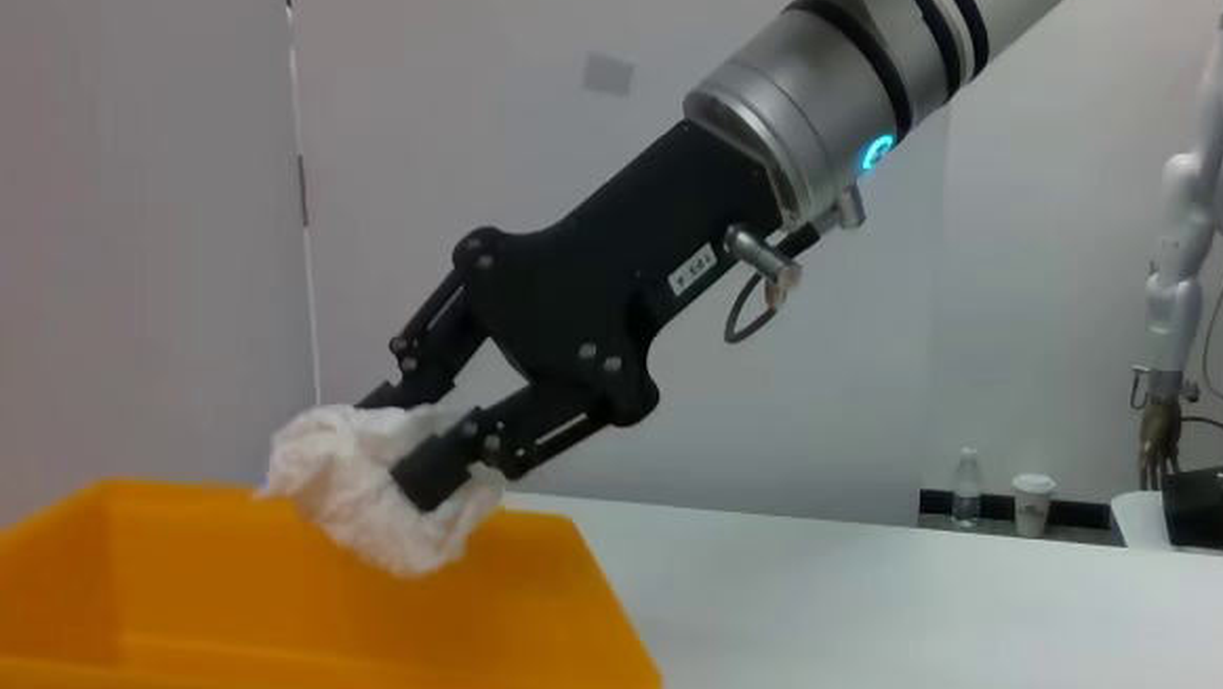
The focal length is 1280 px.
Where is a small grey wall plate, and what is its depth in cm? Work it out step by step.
Pixel: (607, 74)
Edges: (583, 69), (632, 81)
Size in pixels = √((632 − 583)² + (81 − 69)²) = 50 px
Physical size ≈ 3.0 cm
Depth = focal length × physical size / size in pixels = 1280 × 3.0 / 50 = 76.8 cm
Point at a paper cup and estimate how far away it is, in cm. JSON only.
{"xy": [1032, 504], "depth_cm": 279.8}
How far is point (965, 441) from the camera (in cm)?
278.0
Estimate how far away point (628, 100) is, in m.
0.773
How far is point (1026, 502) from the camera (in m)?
2.801
